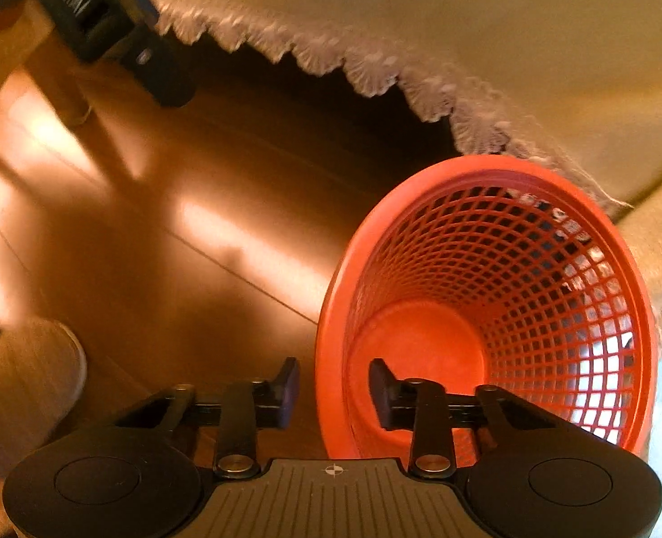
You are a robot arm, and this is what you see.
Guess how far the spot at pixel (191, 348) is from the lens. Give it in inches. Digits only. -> 11.6
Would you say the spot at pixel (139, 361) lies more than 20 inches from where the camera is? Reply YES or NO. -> NO
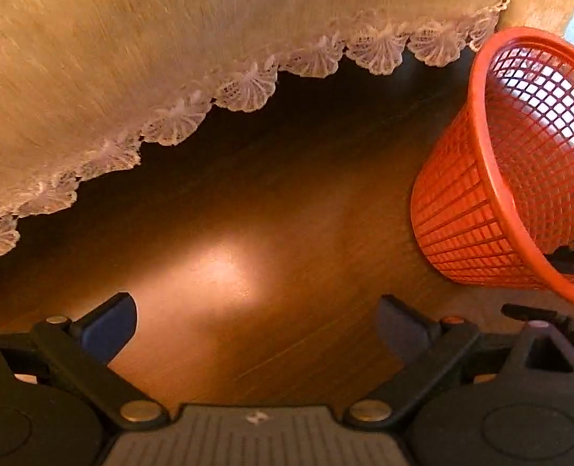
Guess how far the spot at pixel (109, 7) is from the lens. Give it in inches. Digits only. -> 4.4
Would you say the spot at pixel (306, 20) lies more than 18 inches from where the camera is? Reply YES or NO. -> NO
